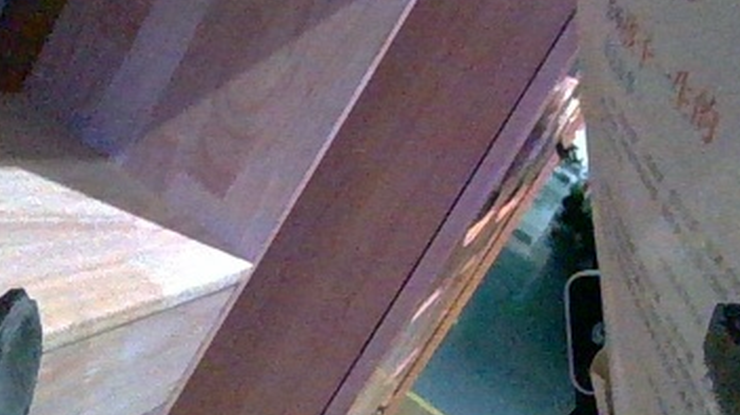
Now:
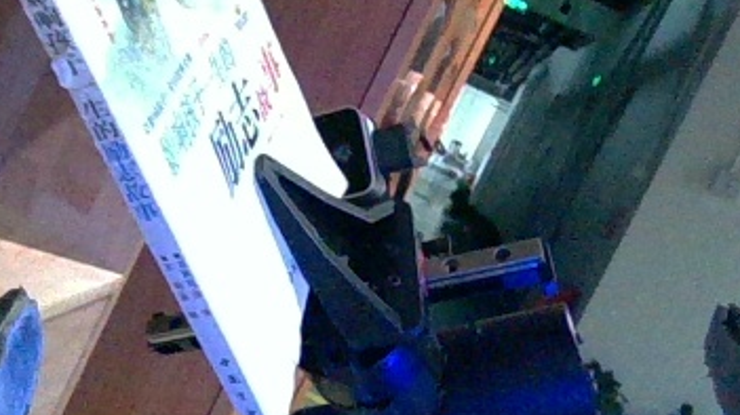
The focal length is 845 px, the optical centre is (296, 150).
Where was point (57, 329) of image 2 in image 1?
[186, 314]
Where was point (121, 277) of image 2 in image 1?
[251, 265]
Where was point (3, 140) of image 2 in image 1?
[144, 114]
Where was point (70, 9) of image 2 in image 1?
moved
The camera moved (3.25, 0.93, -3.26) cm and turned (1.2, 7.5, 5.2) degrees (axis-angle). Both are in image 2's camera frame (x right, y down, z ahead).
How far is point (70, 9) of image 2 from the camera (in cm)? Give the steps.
Match in image 1: it moved, so can't triangulate
Depth: about 18.5 cm
